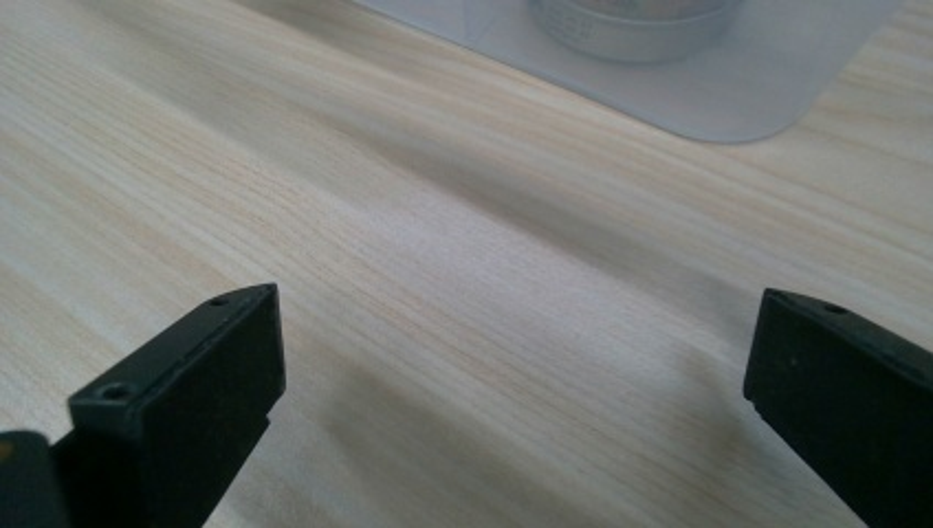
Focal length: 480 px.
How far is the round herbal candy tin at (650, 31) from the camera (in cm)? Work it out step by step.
Actual size ≈ 5.3 cm
Edge pixels: (546, 31), (722, 31)
Size in pixels = 722 - 546 = 176 px
Distance = focal length × actual size / size in pixels = 480 × 5.3 / 176 = 14.5 cm
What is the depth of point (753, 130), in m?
0.128
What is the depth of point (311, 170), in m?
0.130
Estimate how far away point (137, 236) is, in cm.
12.5
